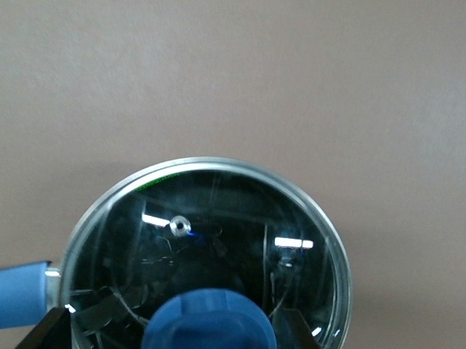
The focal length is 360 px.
Q: If a cloth were dragged sideways across the view toward the right, which would be the final one it met, the lid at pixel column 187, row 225 or the handle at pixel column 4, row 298?
A: The lid.
Q: Sliding the camera sideways to centre the handle, which way should it move, right or left?
A: Left.
Q: Suppose the photo is turned upside down. Does the handle end up nearer the top than the lid?
A: Yes.
